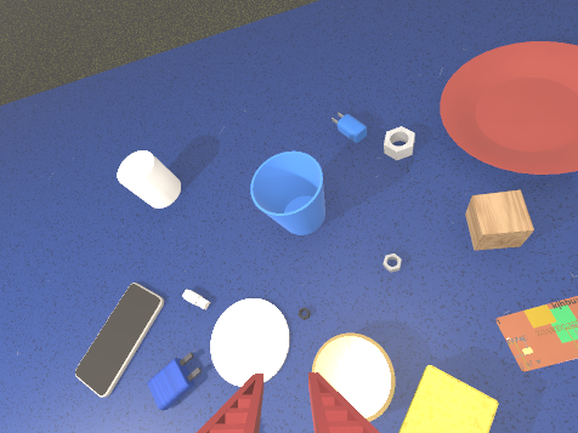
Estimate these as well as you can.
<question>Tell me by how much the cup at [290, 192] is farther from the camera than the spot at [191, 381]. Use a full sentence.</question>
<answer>The distance from the camera to the cup at [290, 192] exceeds that to the spot at [191, 381] by 0.067 metres.</answer>
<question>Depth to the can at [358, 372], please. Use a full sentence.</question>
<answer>From the viewpoint of this photo, the can at [358, 372] is 0.342 metres away.</answer>
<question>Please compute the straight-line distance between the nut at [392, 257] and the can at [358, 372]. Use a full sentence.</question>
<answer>Measured point to point, the nut at [392, 257] and the can at [358, 372] are 0.141 metres apart.</answer>
